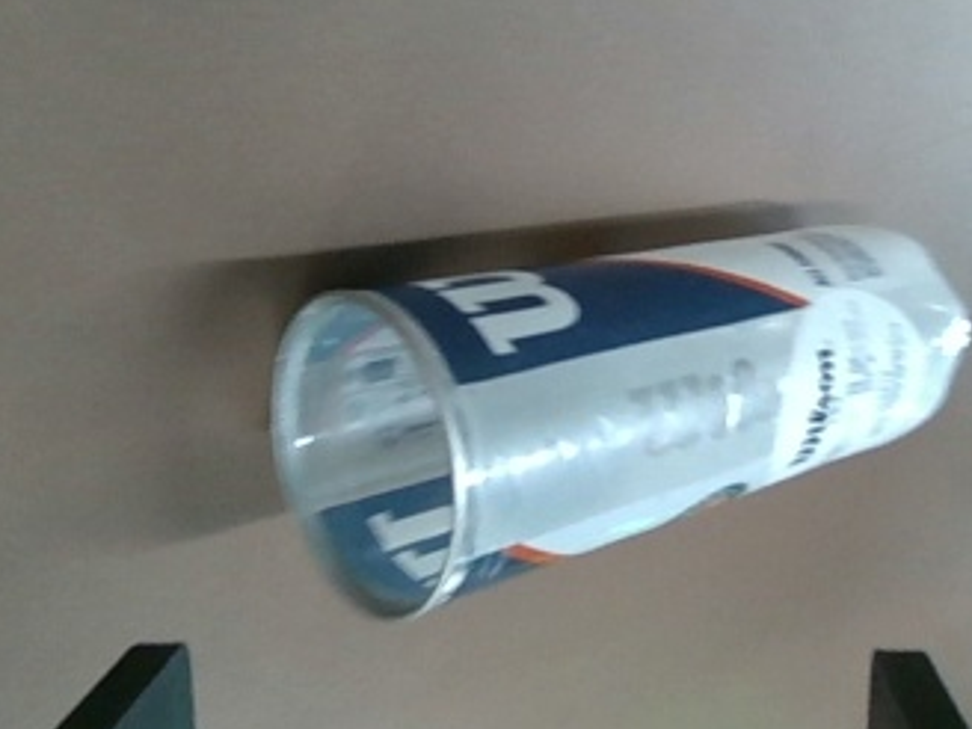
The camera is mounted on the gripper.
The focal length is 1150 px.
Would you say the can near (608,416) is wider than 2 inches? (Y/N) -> Y
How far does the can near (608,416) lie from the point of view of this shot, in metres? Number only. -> 0.268
